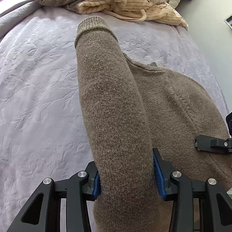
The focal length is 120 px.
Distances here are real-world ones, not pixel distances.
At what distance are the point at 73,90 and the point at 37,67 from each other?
0.119 metres

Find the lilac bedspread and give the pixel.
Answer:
(21, 88)

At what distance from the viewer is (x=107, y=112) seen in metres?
0.090

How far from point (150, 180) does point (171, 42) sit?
538 millimetres

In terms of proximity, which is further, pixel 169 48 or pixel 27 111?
pixel 169 48

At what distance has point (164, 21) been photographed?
439 mm

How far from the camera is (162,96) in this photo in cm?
16.8

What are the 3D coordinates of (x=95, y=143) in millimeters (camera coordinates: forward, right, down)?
(88, -16, 20)

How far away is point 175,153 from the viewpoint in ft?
0.432

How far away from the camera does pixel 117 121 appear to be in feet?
0.288

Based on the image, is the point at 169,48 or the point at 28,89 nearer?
the point at 28,89

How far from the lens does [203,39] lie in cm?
72.7

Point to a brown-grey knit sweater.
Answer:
(170, 108)

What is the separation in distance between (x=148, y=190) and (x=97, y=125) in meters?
0.063

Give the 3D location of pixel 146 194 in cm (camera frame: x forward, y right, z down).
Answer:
(7.3, 2.1, 5.8)

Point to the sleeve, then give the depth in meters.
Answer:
(105,80), 0.097 meters

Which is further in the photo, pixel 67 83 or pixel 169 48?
pixel 169 48

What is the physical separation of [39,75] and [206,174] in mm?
362

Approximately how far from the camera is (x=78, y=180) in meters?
0.069

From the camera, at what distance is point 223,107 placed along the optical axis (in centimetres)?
40.0
